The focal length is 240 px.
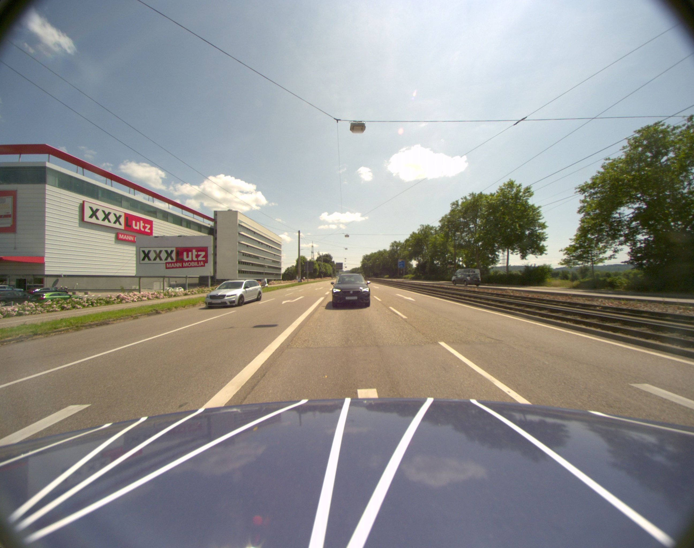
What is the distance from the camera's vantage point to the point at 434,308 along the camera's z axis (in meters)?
11.5

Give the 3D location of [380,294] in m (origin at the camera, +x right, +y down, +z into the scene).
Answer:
(2.65, 1.45, 20.28)

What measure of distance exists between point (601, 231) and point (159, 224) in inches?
3766

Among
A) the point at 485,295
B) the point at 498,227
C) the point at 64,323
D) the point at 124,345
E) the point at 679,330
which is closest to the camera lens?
the point at 124,345

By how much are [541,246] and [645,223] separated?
18.2m

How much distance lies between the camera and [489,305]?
45.1 ft

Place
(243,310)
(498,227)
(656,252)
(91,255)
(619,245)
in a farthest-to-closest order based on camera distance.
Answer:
1. (91,255)
2. (498,227)
3. (619,245)
4. (656,252)
5. (243,310)

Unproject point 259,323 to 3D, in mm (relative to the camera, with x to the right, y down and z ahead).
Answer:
(-3184, 1670, 8683)

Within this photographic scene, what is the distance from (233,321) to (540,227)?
45.7 metres

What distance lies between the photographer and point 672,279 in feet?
65.5

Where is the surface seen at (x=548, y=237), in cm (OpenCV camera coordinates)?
(2876, -568, 3498)

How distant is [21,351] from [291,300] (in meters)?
11.4

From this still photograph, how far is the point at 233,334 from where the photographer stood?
23.4 feet

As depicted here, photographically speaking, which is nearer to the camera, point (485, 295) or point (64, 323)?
point (64, 323)

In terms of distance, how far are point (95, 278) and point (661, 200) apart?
8906cm

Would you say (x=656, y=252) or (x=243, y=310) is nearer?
(x=243, y=310)

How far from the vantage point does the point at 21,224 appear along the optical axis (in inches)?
1815

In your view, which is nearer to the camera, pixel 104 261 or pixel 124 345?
pixel 124 345

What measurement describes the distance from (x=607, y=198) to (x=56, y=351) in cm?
3573

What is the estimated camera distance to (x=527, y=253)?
123ft

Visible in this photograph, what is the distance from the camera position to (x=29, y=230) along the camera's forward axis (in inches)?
1819

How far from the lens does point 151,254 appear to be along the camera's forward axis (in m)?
25.5

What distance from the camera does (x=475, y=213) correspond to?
47.0m
